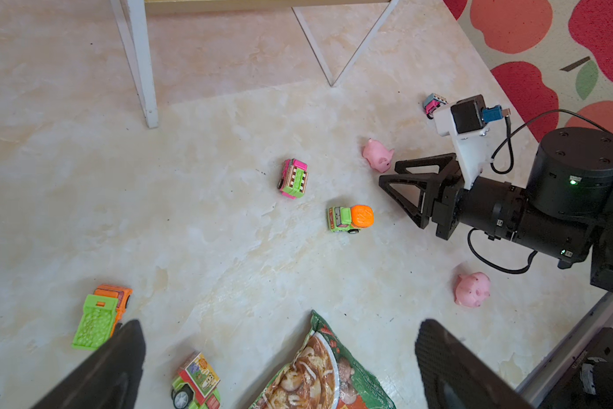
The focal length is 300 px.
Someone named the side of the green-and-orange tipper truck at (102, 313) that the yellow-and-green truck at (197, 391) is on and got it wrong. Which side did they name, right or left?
Left
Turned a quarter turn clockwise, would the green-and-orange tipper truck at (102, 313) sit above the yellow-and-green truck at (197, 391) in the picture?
Yes
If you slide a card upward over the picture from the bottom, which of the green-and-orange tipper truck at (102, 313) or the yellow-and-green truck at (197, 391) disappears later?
The green-and-orange tipper truck
